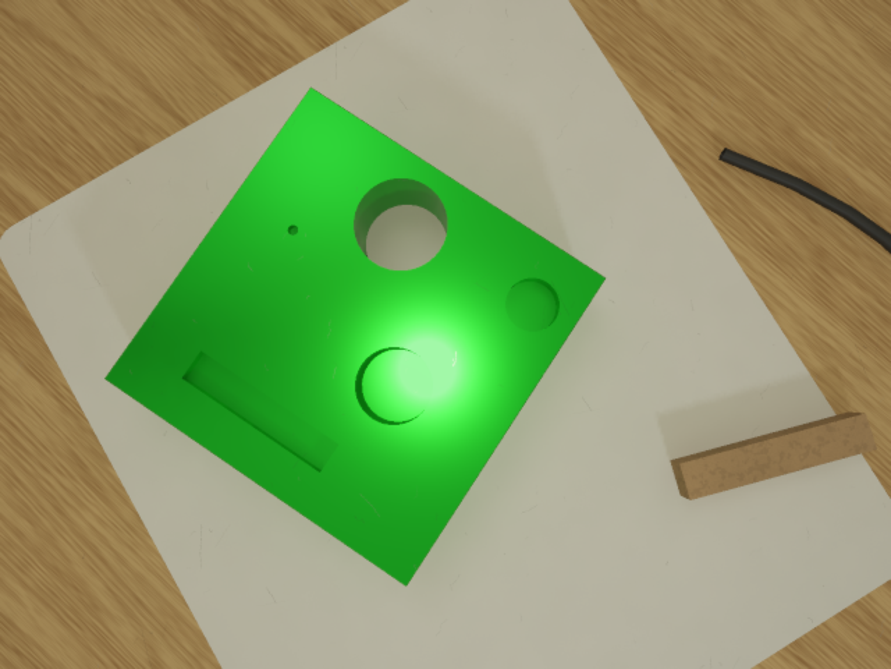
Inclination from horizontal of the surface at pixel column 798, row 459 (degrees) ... 0 deg
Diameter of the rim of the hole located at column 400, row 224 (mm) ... 39 mm
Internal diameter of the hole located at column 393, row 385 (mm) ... 32 mm
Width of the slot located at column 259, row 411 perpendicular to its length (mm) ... 13 mm
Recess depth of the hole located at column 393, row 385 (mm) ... 20 mm
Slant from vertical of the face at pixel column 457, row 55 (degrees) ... 90 deg
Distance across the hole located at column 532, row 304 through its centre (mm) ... 22 mm
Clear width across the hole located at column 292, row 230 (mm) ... 4 mm
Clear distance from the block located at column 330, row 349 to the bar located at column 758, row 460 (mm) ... 76 mm
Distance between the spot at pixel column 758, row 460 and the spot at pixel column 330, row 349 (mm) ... 195 mm
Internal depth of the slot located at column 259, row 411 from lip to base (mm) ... 4 mm
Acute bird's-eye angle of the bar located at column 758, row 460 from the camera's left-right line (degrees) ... 15 deg
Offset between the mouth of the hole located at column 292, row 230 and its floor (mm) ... 4 mm
